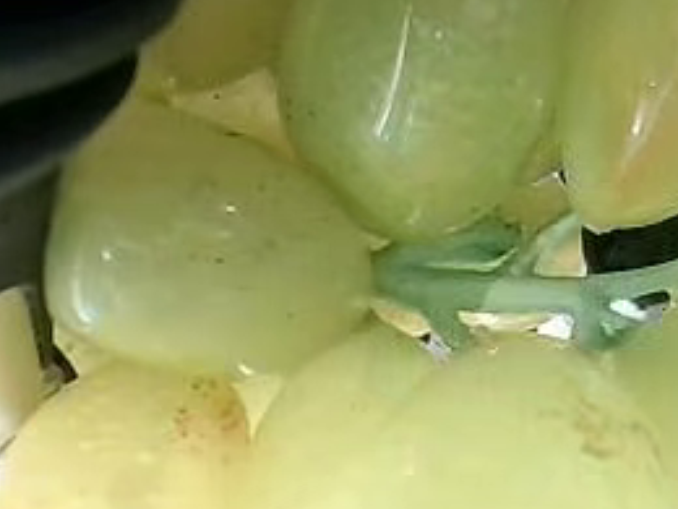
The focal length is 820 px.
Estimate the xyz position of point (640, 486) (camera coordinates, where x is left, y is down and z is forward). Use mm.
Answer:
(-24, 19, 62)

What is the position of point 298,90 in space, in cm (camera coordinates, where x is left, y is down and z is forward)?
(0.3, -1.5, 7.6)

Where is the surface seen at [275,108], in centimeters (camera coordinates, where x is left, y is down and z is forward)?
(0.6, -1.4, 8.1)

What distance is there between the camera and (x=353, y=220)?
0.079 meters

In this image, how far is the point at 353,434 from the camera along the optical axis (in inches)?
2.78

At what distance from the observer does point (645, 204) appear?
7.2cm

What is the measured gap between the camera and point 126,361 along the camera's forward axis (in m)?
0.078

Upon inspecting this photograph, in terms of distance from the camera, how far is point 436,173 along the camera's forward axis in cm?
7.3

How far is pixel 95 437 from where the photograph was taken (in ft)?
0.250

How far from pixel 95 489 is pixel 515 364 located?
39mm

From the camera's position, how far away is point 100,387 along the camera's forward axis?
78 millimetres

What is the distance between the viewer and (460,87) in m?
0.070

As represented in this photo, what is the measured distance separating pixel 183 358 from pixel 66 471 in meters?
0.014

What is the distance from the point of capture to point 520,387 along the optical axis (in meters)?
0.067
